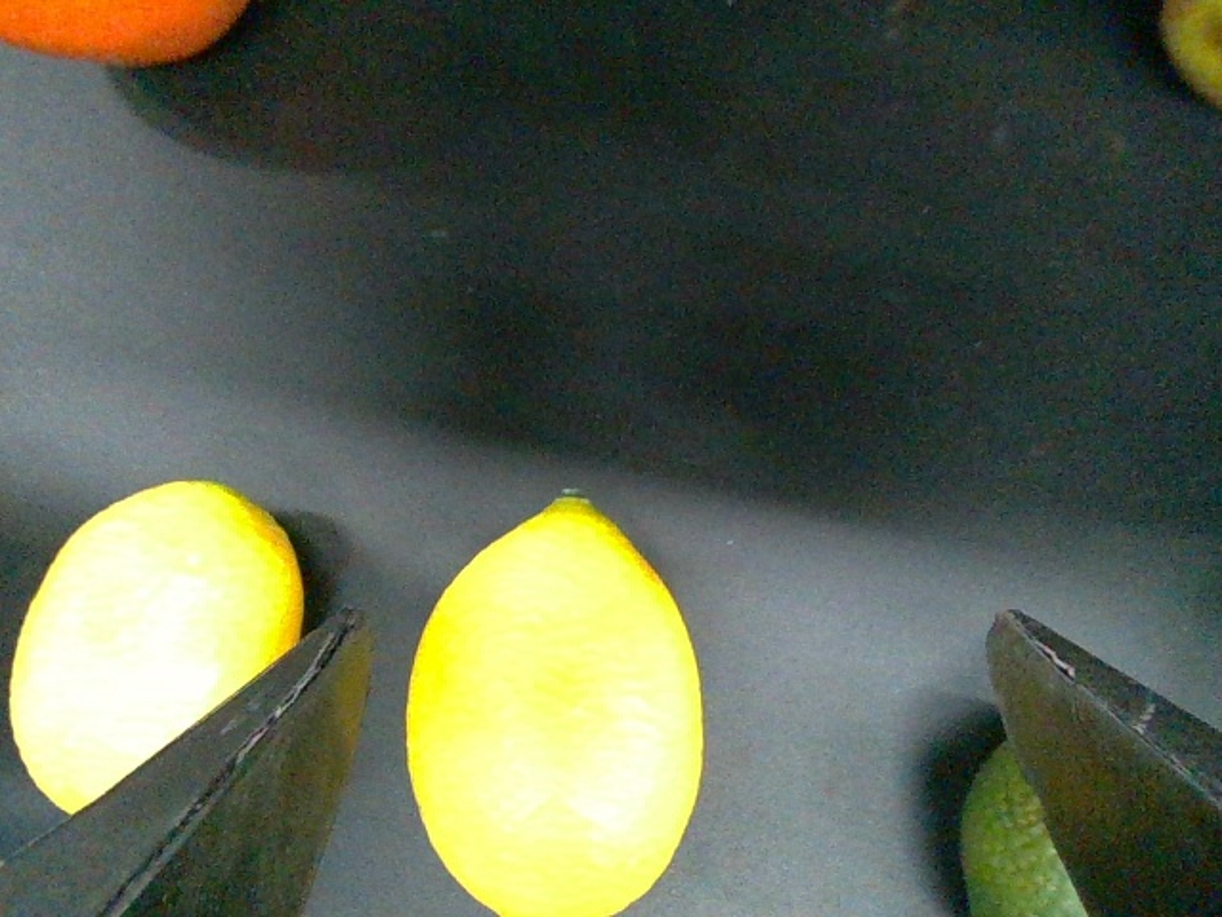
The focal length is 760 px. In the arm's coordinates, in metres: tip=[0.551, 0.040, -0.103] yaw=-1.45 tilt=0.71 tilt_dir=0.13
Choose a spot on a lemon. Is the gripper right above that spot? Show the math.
Lemon: pixel (558, 734)
Going straight down, the gripper lands at: (647, 626)
Offset right in the picture ≈ -0.019 m
Offset up in the picture ≈ -0.021 m
Picture right, in the arm's axes = (cos(yaw), sin(yaw)) = (cos(-1.45), sin(-1.45)) = (0.121, -0.993)
Picture up, in the arm's axes = (-sin(yaw), cos(yaw)) = (0.993, 0.121)
Move = offset right × picture right + offset up × picture up = -0.019 × (0.121, -0.993) + (-0.021) × (0.993, 0.121) = (-0.023, 0.016) m
New position = tip + move = (0.551, 0.040) + (-0.023, 0.016) = (0.528, 0.056) m
Length of the move = √((-0.023)² + 0.016²) = 0.028 m
Lined up (within 0.02 m)? 0.028 ≥ 0.02, so no
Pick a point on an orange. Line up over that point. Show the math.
Orange: pixel (134, 33)
Going straight down, the gripper lands at: (647, 626)
Offset right in the picture ≈ -0.131 m
Offset up in the picture ≈ 0.146 m
Picture right, in the arm's axes = (cos(yaw), sin(yaw)) = (cos(-1.45), sin(-1.45)) = (0.121, -0.993)
Picture up, in the arm's axes = (-sin(yaw), cos(yaw)) = (0.993, 0.121)
Move = offset right × picture right + offset up × picture up = -0.131 × (0.121, -0.993) + 0.146 × (0.993, 0.121) = (0.129, 0.148) m
New position = tip + move = (0.551, 0.040) + (0.129, 0.148) = (0.680, 0.188) m
Length of the move = √(0.129² + 0.148²) = 0.196 m
Lined up already (within 0.02 m)? 0.196 ≥ 0.02, so no
